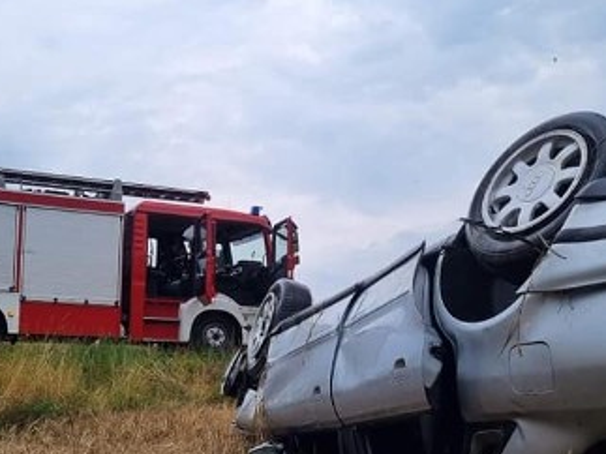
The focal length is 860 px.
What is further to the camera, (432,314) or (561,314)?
(432,314)

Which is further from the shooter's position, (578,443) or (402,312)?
(402,312)

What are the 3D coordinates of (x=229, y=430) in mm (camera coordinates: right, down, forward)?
(-476, 1324, 5478)

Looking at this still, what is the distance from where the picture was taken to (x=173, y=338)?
14869mm

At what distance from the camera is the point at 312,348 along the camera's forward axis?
3.77 meters

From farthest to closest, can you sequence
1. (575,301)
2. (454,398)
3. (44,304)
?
(44,304) > (454,398) > (575,301)

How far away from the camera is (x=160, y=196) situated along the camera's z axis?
16.1m

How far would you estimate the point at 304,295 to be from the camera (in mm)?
5307

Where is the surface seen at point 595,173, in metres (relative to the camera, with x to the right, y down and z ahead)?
(0.86, -0.16, 2.52)

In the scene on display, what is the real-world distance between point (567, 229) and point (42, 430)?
564 cm

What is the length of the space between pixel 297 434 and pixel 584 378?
204 centimetres

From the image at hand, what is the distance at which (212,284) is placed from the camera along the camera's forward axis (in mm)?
15022

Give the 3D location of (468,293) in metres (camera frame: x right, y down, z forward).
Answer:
(0.58, 0.23, 2.96)

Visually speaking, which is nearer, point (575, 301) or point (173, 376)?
point (575, 301)

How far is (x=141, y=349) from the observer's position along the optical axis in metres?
11.4

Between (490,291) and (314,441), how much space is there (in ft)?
4.83

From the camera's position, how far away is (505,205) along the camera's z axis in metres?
2.79

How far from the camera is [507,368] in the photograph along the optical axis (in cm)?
242

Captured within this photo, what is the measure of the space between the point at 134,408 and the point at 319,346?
5.40 m

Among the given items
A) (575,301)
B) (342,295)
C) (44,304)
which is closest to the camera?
(575,301)

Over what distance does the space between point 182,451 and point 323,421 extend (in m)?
1.82

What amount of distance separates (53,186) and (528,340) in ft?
47.0

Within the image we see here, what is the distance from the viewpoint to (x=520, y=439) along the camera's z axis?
2393mm
